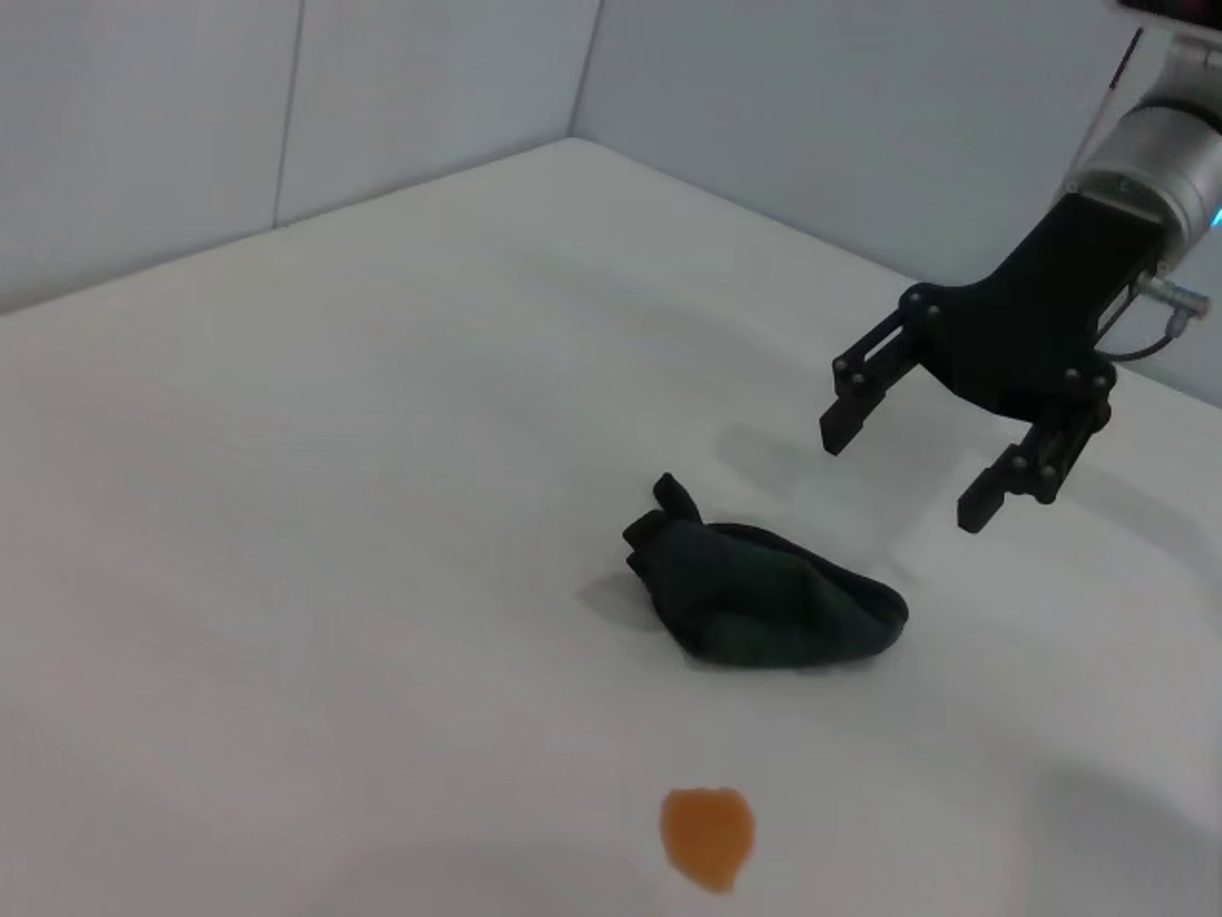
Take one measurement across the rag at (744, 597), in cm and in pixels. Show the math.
Physical size ~ 11.7 cm
Opposite edges: (623, 535), (862, 659)
Apparent size = sqrt((862 - 623)**2 + (659 - 535)**2) = 269 px
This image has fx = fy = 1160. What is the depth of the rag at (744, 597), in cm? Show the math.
Depth = focal length * physical size / apparent size = 1160 * 11.7 / 269 = 50.5 cm
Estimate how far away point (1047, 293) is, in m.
0.499
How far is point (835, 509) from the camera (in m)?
0.622
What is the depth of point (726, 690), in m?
0.475
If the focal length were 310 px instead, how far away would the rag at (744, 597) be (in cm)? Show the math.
Depth = focal length * physical size / apparent size = 310 * 11.7 / 269 = 13.5 cm
